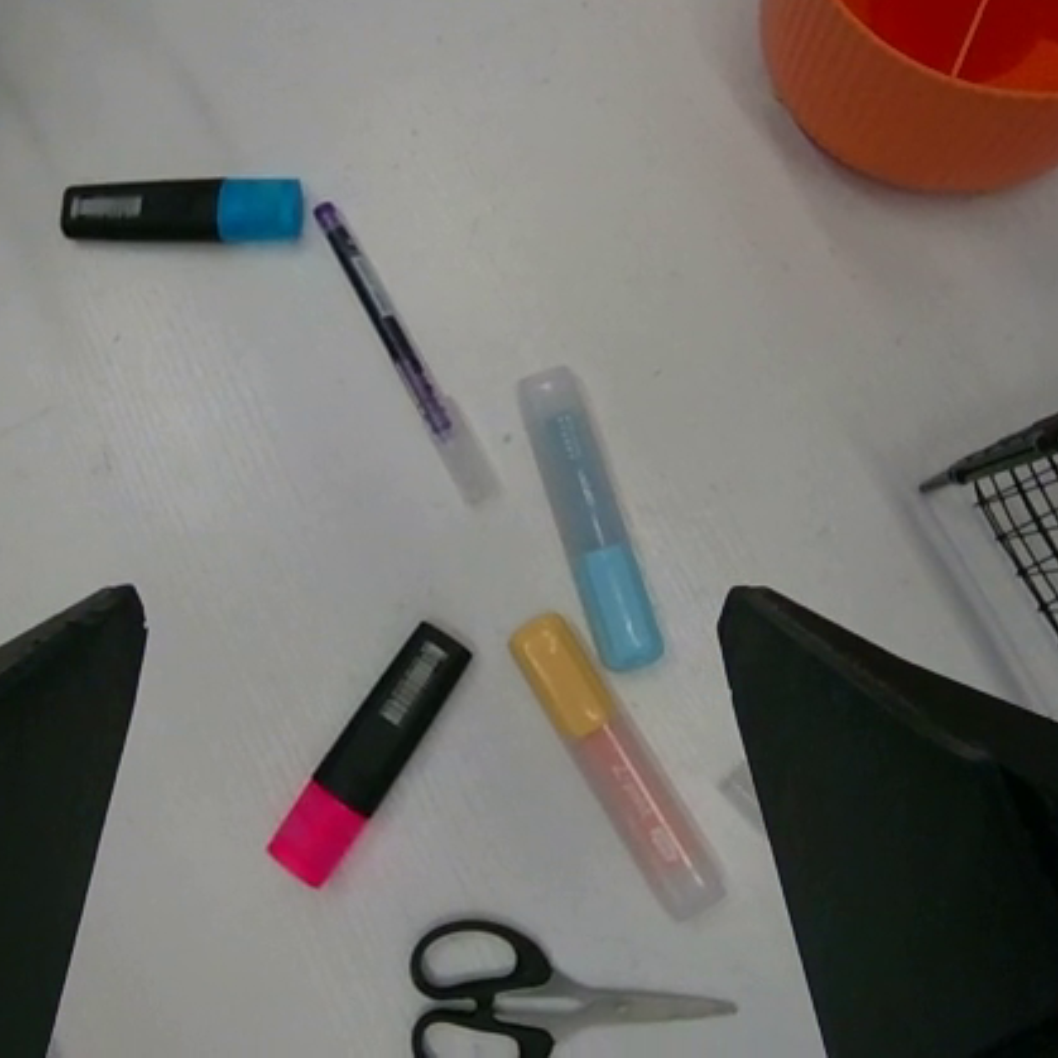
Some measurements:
With x set to the orange highlighter at (614, 761)'s center column, would img[:, x:] contain the pink highlighter at (372, 751)'s center?
(A) no
(B) yes
=> A
If the camera photo were rotated 180 degrees, which side of the pink highlighter at (372, 751) would the orange highlighter at (614, 761) appear on: right or left?
(A) right
(B) left
=> B
Measuring distance in pixels from the image's bottom edge, which of the orange highlighter at (614, 761) or the light blue highlighter at (594, 516) is closer?
(A) the orange highlighter
(B) the light blue highlighter
=> A
